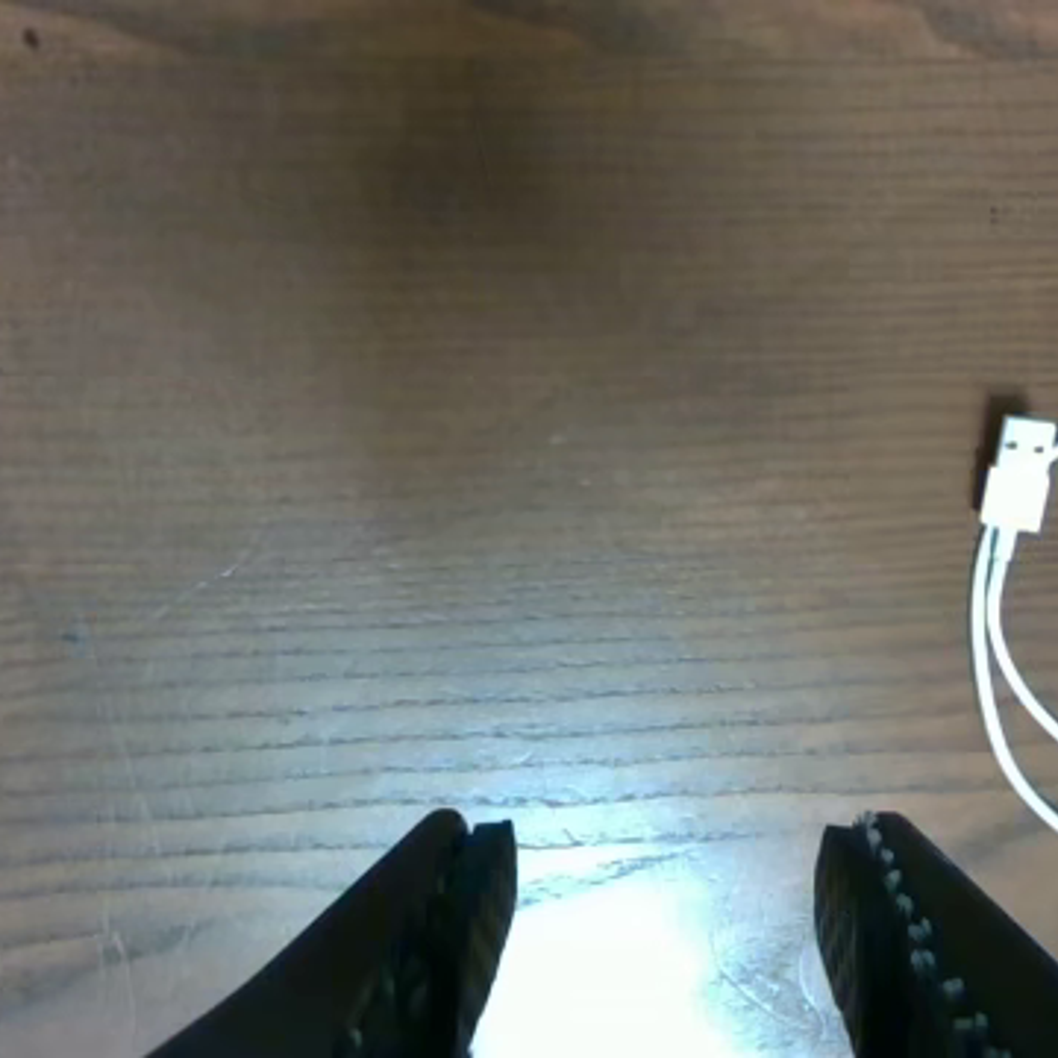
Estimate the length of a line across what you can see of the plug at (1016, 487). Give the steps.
Real size ≈ 2.6 cm
Edges: (1011, 527), (1025, 419)
Apparent size = √((1025 − 1011)² + (527 − 419)²) = 109 px
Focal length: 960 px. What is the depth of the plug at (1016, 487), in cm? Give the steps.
Distance from the camera = focal length × real size ÷ apparent size = 960 × 2.6 ÷ 109 = 22.9 cm
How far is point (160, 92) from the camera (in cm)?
18.9
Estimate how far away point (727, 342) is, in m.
0.22
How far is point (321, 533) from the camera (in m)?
0.20
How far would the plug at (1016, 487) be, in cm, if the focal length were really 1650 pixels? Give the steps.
Distance from the camera = focal length × real size ÷ apparent size = 1650 × 2.6 ÷ 109 = 39.4 cm
